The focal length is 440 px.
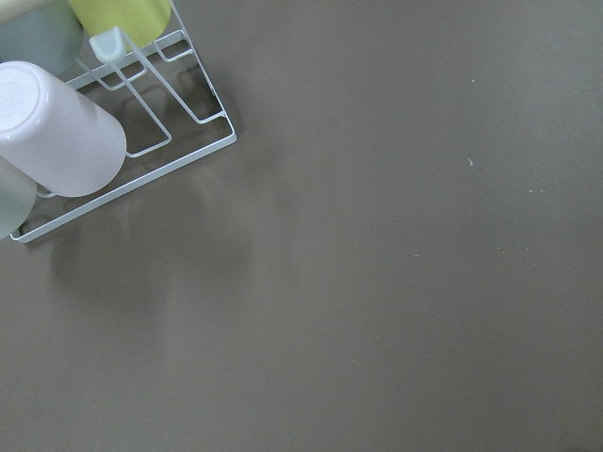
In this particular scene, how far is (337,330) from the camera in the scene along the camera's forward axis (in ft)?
1.277

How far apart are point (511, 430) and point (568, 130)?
282 mm

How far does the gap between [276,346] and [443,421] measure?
0.507ft

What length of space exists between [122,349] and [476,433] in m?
0.315

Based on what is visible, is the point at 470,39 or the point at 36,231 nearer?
the point at 36,231

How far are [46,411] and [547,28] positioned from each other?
23.82 inches

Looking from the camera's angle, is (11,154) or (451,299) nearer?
(11,154)

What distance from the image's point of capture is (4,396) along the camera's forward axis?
388 millimetres

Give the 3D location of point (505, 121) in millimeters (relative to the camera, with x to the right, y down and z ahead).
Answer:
(198, -104, 426)

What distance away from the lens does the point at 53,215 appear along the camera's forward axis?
0.423 metres

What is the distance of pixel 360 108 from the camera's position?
436 mm

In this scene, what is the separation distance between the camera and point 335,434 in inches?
14.57

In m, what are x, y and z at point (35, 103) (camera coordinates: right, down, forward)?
(-0.163, -0.077, 0.268)

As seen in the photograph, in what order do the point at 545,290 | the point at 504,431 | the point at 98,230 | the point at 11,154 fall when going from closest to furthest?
the point at 11,154, the point at 504,431, the point at 545,290, the point at 98,230

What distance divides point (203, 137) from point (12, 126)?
0.617ft

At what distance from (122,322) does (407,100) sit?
0.345 metres

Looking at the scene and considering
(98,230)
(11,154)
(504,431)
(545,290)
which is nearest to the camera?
(11,154)

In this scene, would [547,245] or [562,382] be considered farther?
[547,245]

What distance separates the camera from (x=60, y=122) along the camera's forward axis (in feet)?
0.924

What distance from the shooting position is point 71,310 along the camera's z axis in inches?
15.88

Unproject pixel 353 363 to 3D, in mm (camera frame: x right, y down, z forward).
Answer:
(45, 118, 382)

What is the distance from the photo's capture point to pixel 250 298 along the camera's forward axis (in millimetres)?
398

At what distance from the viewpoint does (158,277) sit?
1.334 feet
